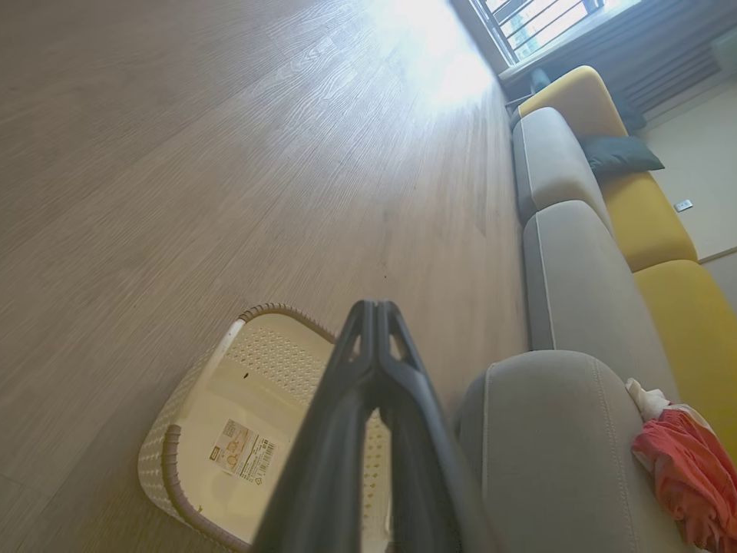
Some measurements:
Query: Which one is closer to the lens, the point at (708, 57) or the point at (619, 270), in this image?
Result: The point at (619, 270)
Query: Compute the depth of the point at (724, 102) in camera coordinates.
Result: 2.68 m
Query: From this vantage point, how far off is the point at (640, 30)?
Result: 2.85 m
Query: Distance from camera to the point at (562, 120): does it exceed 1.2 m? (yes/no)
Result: Yes
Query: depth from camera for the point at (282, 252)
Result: 0.68 m
